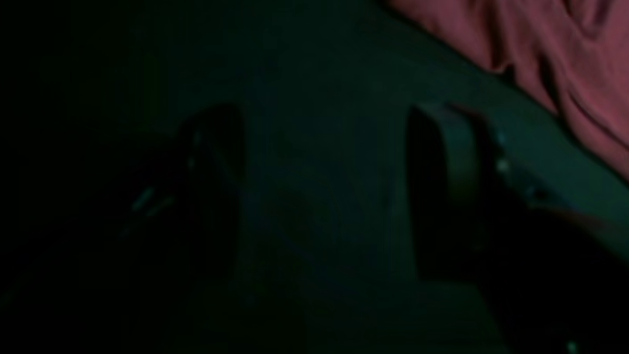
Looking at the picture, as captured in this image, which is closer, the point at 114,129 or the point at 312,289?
the point at 114,129

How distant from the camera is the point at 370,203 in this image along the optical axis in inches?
9.32

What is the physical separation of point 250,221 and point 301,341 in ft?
0.246

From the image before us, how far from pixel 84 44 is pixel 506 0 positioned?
0.253 meters

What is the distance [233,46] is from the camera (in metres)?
0.183

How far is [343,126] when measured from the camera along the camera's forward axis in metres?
0.221

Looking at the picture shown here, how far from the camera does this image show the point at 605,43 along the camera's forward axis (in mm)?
350

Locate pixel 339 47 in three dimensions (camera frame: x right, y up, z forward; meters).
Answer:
(0.013, 0.066, 0.211)

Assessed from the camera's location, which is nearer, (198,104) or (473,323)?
(198,104)

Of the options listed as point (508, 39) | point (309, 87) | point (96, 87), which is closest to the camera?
point (96, 87)

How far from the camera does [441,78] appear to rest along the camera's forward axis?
25.5cm

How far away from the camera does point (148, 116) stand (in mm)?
169

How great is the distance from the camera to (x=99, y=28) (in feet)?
0.510

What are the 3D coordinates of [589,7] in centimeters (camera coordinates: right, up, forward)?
(22.3, 13.7, 32.2)

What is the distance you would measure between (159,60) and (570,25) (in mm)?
308

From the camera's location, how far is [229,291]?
201 mm

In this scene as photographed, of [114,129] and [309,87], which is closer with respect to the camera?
[114,129]

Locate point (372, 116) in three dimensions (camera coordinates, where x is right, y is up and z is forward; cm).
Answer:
(3.2, 3.4, 22.9)

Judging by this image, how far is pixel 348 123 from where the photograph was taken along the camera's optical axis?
0.727ft

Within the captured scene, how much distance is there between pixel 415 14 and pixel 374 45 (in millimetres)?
34

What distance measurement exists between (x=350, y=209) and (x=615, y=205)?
0.339 meters

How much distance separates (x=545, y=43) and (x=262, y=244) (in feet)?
0.837

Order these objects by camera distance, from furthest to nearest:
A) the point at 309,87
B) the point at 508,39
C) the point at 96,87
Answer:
the point at 508,39 → the point at 309,87 → the point at 96,87
